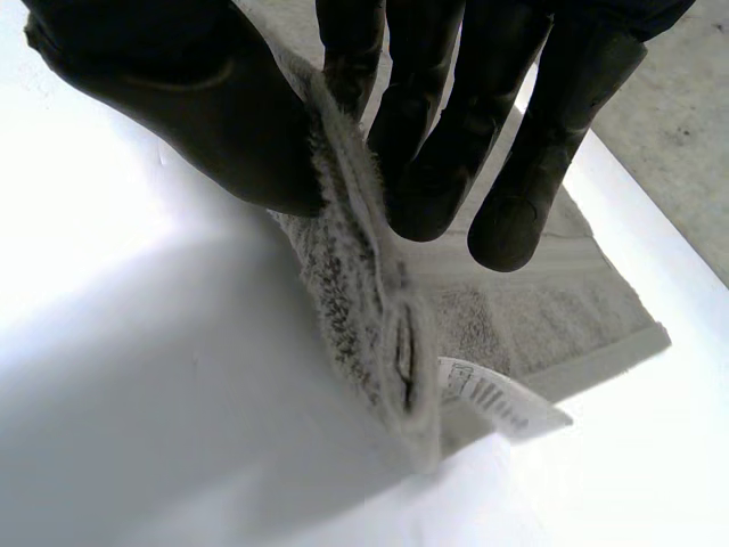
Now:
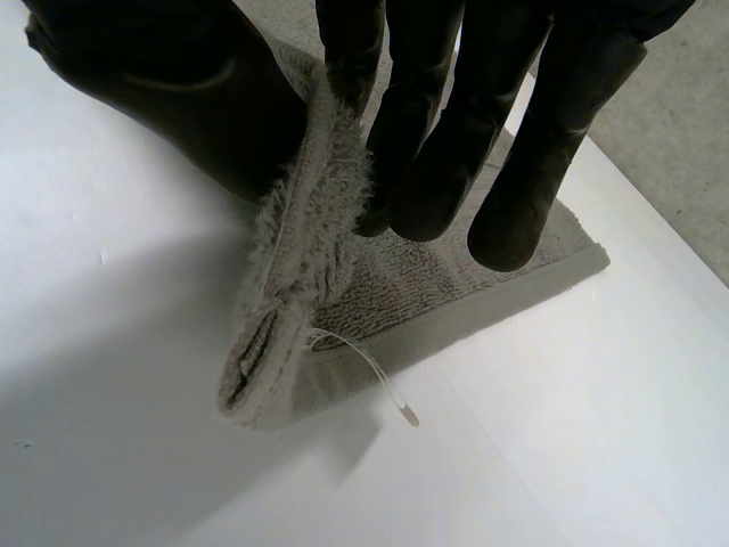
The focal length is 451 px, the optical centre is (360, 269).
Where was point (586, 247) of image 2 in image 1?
[646, 327]
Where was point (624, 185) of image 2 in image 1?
[684, 248]
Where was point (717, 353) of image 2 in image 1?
out of view
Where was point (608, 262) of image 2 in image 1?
[669, 343]
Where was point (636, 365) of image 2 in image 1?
[701, 462]
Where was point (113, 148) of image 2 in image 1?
[205, 234]
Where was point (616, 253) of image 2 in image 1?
[678, 329]
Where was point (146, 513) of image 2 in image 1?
out of view
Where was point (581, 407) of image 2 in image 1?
[646, 513]
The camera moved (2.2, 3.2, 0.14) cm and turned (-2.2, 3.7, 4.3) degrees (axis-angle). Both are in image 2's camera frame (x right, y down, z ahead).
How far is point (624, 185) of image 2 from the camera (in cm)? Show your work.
Match in image 1: (684, 248)
Lens distortion: small
With the camera's turn undone = (684, 248) rotated by (2.2, -3.7, -4.3) degrees = (640, 210)
Shift in y = 210 - 185 = 25 px
Pixels from centre = 210 - 269 = -59 px
Depth = (focal length × move down - pixels from centre × move ahead) / shift = (451 × 3.2 - (-59) × 0.14) / 25 = (1443.2 - (-8.26)) / 25 = 1451.46 / 25 = 58.1 cm
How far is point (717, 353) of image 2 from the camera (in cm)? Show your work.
Match in image 1: out of view, so can't triangulate
Estimated depth ≈ 40.7 cm
